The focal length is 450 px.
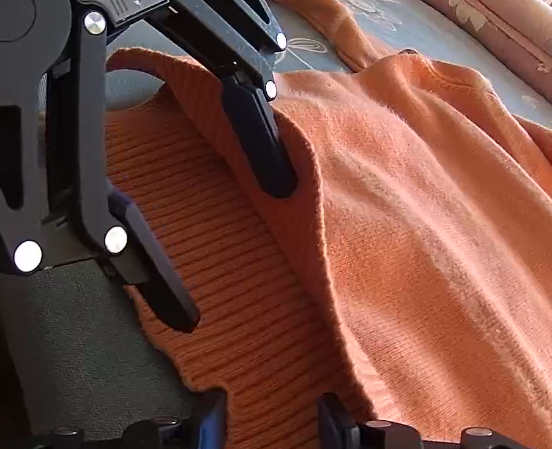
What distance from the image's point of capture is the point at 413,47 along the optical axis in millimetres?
635

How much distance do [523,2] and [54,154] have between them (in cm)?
117.8

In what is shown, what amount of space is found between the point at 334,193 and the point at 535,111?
66.8cm

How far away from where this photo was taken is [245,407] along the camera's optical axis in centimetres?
15.5

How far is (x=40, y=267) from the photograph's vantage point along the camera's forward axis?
0.348 ft

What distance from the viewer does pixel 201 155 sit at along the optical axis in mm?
234

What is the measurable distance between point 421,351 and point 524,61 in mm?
1017

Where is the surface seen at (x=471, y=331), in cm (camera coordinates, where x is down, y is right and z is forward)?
(5.1, 9.8, 20.9)

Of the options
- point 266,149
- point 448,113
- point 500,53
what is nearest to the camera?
point 266,149

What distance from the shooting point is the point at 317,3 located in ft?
1.582

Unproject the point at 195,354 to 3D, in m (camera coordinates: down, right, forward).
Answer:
(0.048, -0.031, 0.166)

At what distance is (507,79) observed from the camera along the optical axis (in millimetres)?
809

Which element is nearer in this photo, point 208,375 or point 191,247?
point 208,375

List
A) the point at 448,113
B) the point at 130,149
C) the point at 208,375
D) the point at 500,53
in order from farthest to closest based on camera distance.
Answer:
the point at 500,53
the point at 448,113
the point at 130,149
the point at 208,375

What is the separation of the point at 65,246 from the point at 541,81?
43.41 inches

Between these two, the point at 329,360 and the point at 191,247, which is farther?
the point at 191,247

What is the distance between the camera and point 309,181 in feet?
0.608

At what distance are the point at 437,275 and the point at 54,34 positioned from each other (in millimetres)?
204

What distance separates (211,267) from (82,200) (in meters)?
0.086

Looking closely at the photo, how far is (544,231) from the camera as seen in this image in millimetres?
312

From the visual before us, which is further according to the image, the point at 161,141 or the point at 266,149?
the point at 161,141

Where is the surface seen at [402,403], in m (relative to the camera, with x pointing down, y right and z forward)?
(0.072, 0.053, 0.172)

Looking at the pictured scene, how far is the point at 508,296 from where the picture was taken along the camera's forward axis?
0.840ft
